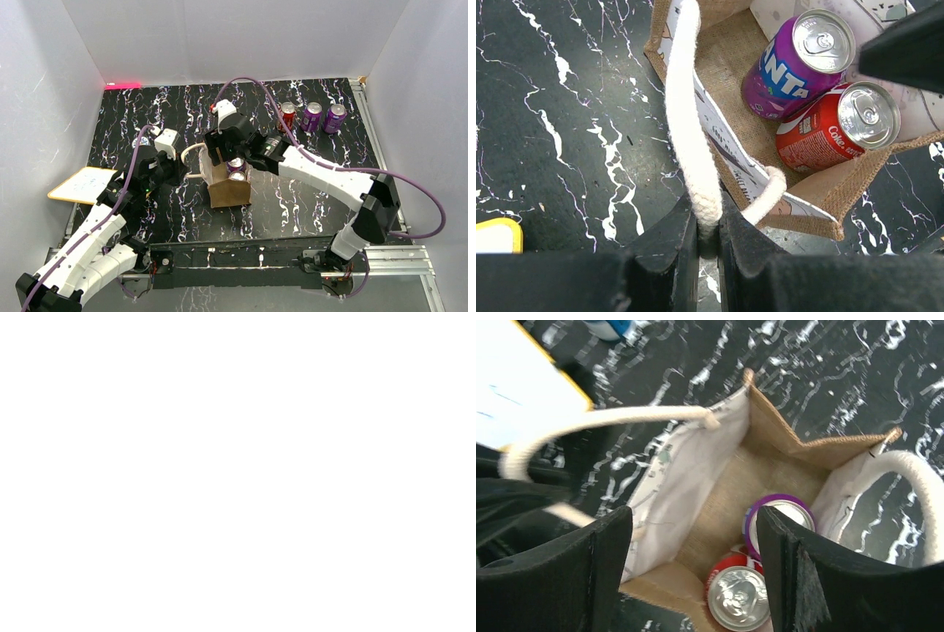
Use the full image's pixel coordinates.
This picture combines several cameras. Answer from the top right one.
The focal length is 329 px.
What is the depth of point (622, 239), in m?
0.303
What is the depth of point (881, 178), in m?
0.370
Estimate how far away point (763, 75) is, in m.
0.287
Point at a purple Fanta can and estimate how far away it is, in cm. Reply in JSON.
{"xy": [800, 62], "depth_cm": 24.3}
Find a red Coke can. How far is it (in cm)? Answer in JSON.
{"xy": [839, 127], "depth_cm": 24.1}
